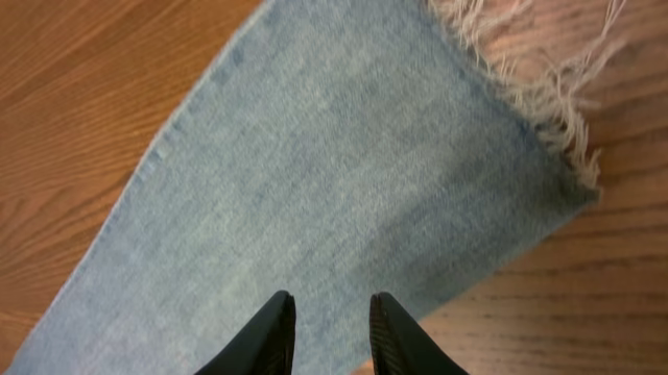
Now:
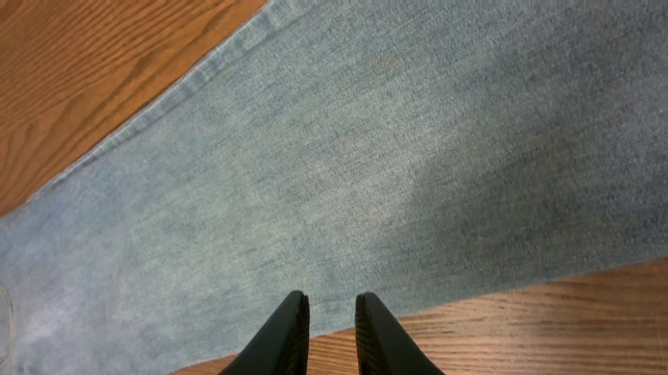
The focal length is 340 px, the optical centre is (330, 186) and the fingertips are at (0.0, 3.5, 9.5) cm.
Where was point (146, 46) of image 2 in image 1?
[134, 161]
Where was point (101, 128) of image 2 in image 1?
[86, 221]
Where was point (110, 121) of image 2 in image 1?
[94, 217]
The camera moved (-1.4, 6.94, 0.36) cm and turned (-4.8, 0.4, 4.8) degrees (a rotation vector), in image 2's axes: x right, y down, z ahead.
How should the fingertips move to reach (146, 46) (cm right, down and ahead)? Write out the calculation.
In image 1: (134, 161)
Lens distortion: small
With the camera's turn undone = (134, 161) rotated by (4.8, -0.4, -4.8) degrees = (127, 149)
Shift in y = 149 - 46 = 103 px
Pixels from centre = 149 - 186 = -37 px
Depth = (focal length × move down - pixels from centre × move ahead) / shift = (340 × 6.94 - (-37) × 0.36) / 103 = (2359.6 - (-13.32)) / 103 = 2372.92 / 103 = 23.0 cm
Right of the camera ≈ -12.6 cm
Down from the camera ≈ -9.6 cm
Offset = (right, down, depth) - fingertips = (-12.6, -9.6, 23.0) - (0.0, 3.5, 9.5) = (-12.6, -13.1, 13.5) cm
Is that point where the fingertips would close? no
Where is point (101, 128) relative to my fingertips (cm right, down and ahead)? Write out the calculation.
In image 1: (86, 221)
Lens distortion: small
With the camera's turn undone = (86, 221) rotated by (4.8, -0.4, -4.8) degrees = (87, 213)
Shift in y = 213 - 128 = 85 px
Pixels from centre = 213 - 186 = 27 px
Depth = (focal length × move down - pixels from centre × move ahead) / shift = (340 × 6.94 - 27 × 0.36) / 85 = (2359.6 - 9.72) / 85 = 2349.88 / 85 = 27.6 cm
Right of the camera ≈ -18.8 cm
Down from the camera ≈ -4.7 cm
Offset = (right, down, depth) - fingertips = (-18.8, -4.7, 27.6) - (0.0, 3.5, 9.5) = (-18.8, -8.2, 18.1) cm
Is that point where the fingertips would close? no
